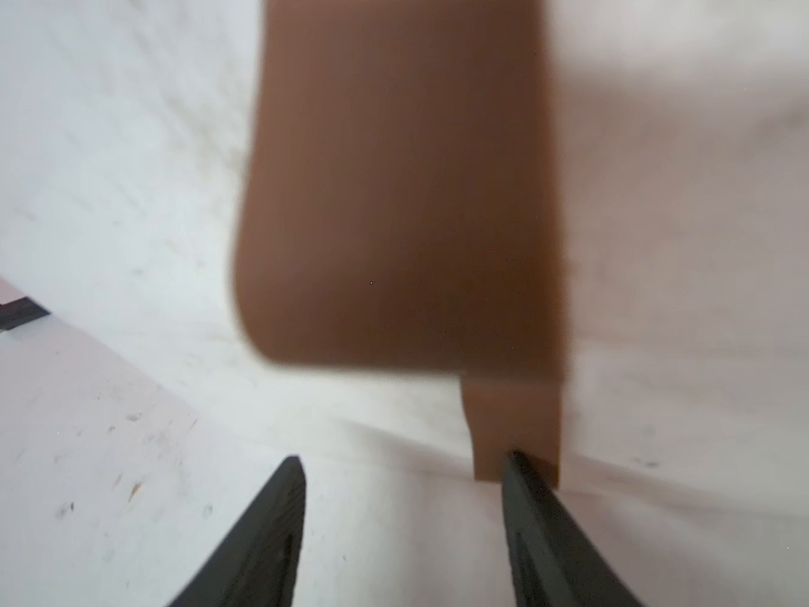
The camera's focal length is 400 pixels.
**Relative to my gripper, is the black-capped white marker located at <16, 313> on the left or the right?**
Left

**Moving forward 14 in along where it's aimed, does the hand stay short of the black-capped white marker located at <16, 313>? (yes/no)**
No

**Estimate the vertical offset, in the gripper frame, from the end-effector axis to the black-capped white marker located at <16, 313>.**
2.8 in down

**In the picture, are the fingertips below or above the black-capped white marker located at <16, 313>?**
Below

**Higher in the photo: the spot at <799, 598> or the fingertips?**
The fingertips

